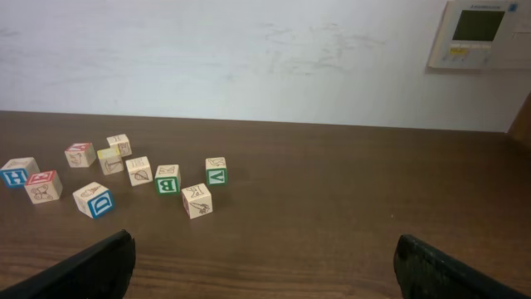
How wide is the pale block where the fingers would close on it? Measure in inches. 1.5
Which sits closer to the camera, the wall control panel or the pale block, in this frame? pale block
